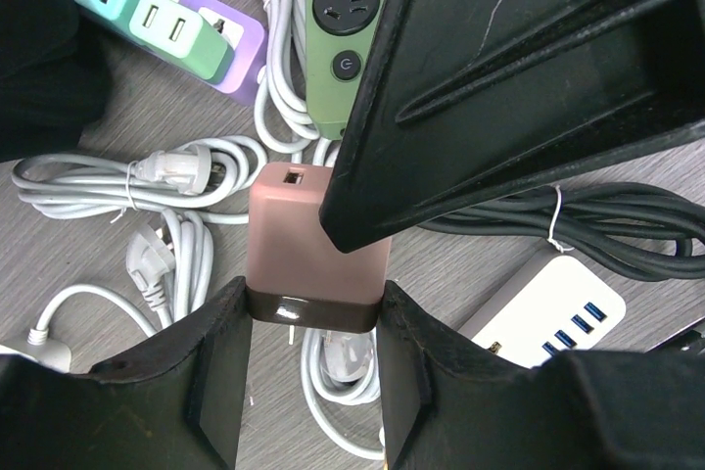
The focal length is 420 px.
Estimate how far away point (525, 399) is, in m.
0.044
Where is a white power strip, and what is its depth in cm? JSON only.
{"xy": [552, 312], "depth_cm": 23.4}
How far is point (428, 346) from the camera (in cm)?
8.5
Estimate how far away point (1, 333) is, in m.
0.352
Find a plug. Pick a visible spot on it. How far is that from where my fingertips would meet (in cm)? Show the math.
Where the fingertips would meet: pixel (310, 288), depth ≈ 14.9 cm
Plug: pixel (178, 166), depth ≈ 25.7 cm
Ahead = object depth - fingertip depth = 25.7 - 14.9 = 10.8 cm
Right of the fingertips ≈ -8.2 cm
Down from the fingertips ≈ -6.1 cm
Straight-line distance = √(ahead² + right² + down²) = √(10.8² + (-8.2)² + (-6.1)²) = 14.9 cm
